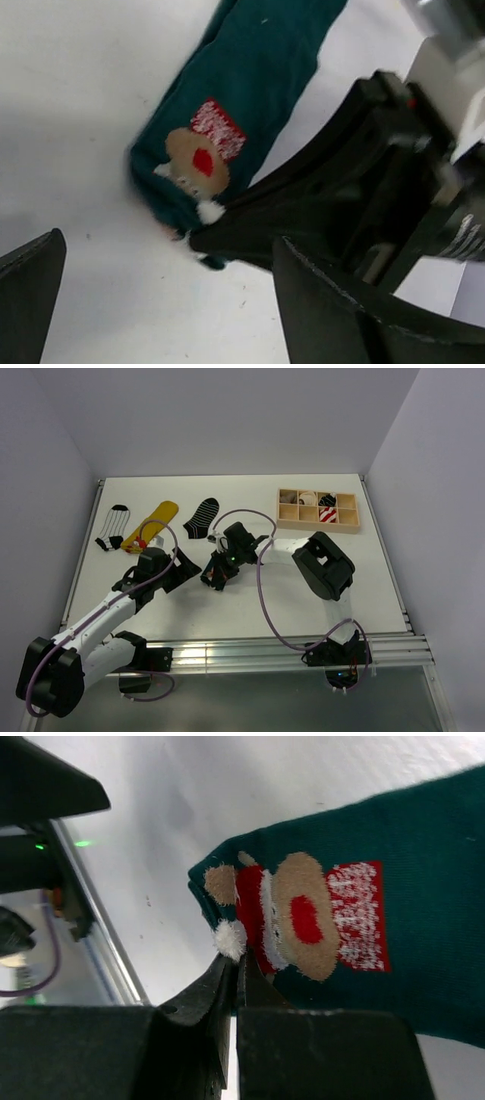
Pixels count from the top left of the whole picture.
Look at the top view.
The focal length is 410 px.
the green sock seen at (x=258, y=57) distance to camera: 24.9cm
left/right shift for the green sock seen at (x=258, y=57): 5.0cm to the right
